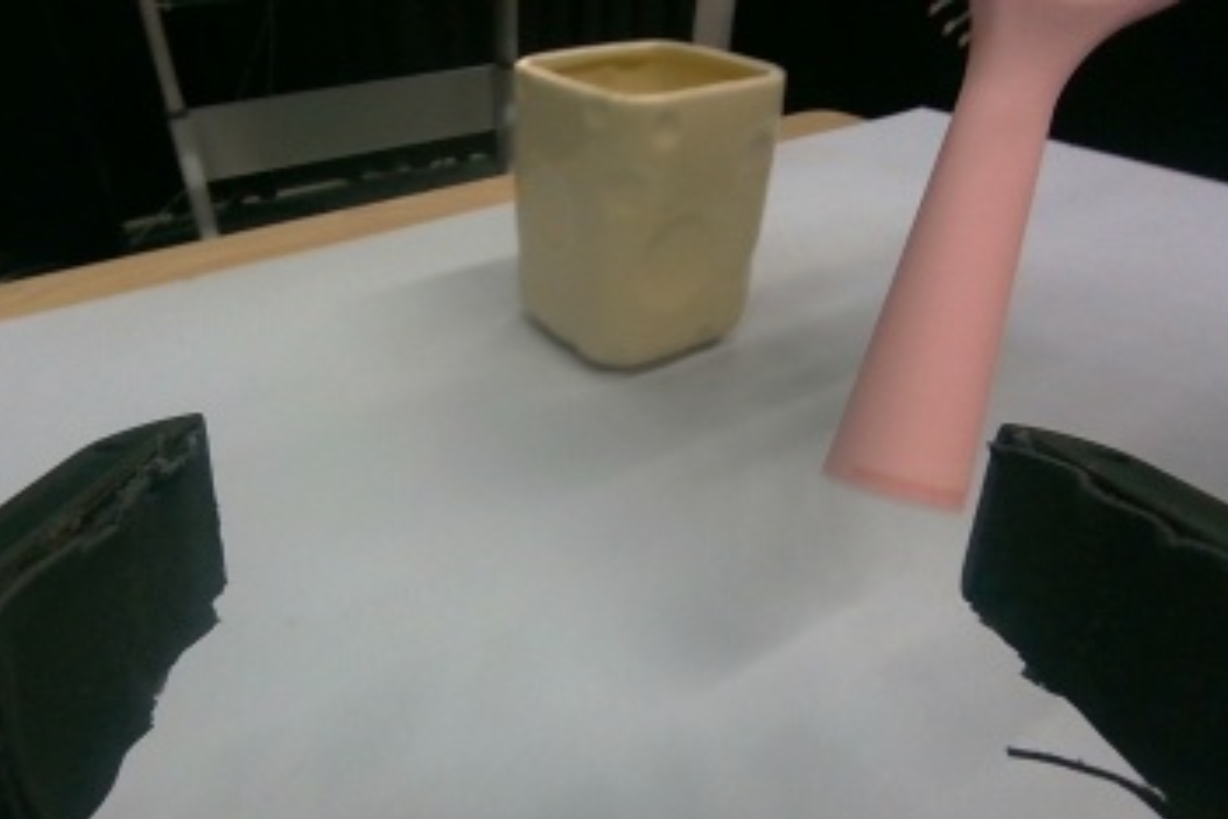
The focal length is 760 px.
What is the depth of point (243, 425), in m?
0.295
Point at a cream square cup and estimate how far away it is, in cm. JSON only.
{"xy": [648, 113], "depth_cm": 25.3}
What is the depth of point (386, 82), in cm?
168.6
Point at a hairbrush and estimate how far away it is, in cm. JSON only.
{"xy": [904, 446], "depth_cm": 14.3}
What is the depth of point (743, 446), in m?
0.281
